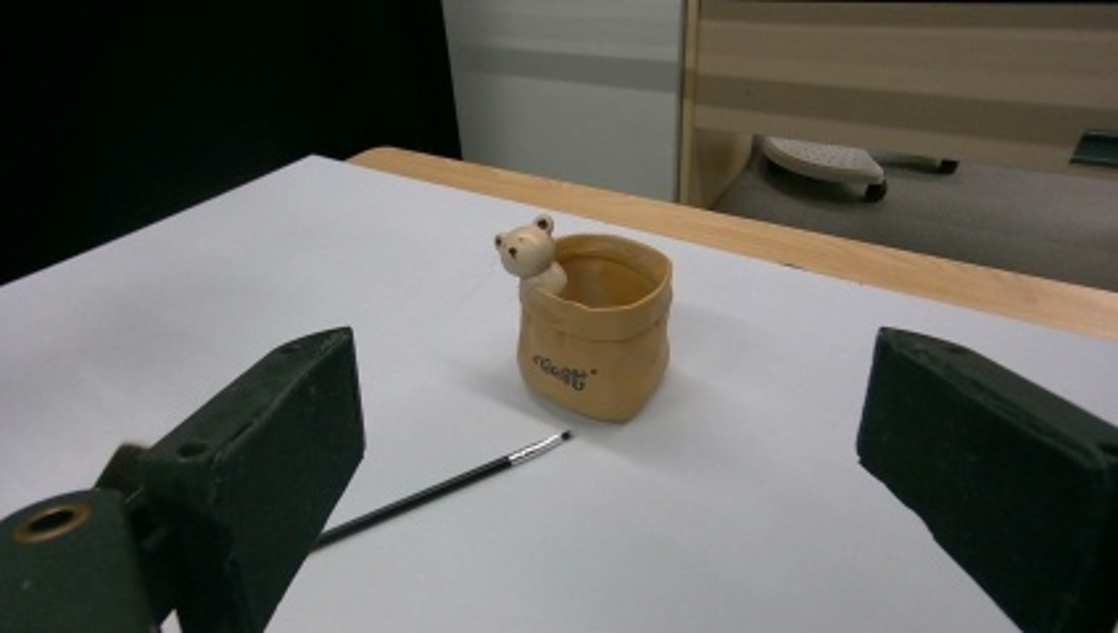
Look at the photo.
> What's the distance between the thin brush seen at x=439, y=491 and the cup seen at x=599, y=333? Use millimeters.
The thin brush and the cup sit about 109 mm from each other.
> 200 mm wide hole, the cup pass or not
yes
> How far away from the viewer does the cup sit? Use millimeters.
The cup has a depth from the camera of 269 mm.
